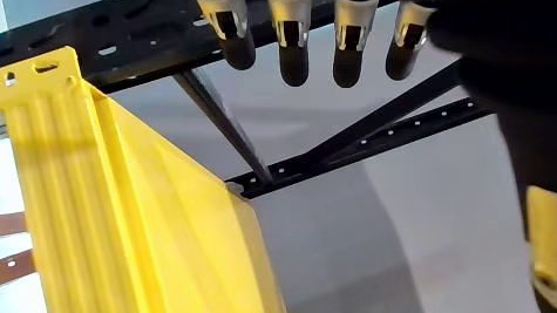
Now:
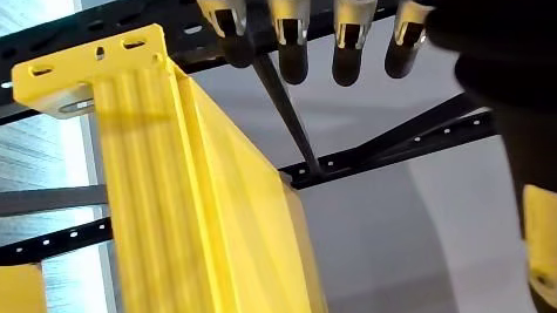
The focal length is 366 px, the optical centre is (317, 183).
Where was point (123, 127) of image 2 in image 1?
[40, 155]
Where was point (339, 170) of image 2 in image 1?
[290, 176]
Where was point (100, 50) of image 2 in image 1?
[10, 76]
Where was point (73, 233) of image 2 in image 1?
[10, 263]
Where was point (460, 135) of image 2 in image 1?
[406, 134]
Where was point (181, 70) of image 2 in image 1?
[99, 91]
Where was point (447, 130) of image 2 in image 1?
[391, 131]
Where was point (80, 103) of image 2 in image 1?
out of view
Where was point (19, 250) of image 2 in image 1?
out of view
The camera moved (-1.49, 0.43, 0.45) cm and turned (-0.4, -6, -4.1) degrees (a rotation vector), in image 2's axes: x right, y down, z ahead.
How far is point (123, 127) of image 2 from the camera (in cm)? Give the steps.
In image 1: (40, 155)
Lens distortion: small
Corrected for the turn = (40, 155) rotated by (0.4, 6, 4.1) degrees = (98, 137)
Shift in x = 98 - 123 = -25 px
Pixels from centre = 98 - 317 = -219 px
Depth = (focal length * move right - pixels from centre * move ahead) / shift = (366 * (-1.49) - (-219) * 0.45) / (-25) = (-545.34 - (-98.55)) / (-25) = -446.79 / (-25) = 17.9 cm
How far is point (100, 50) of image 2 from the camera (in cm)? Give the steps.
In image 1: (10, 76)
Lens distortion: small
Corrected for the turn = (10, 76) rotated by (0.4, 6, 4.1) degrees = (77, 63)
Shift in x = 77 - 100 = -23 px
Pixels from centre = 77 - 317 = -240 px
Depth = (focal length * move right - pixels from centre * move ahead) / shift = (366 * (-1.49) - (-240) * 0.45) / (-23) = (-545.34 - (-108)) / (-23) = -437.34 / (-23) = 19.0 cm
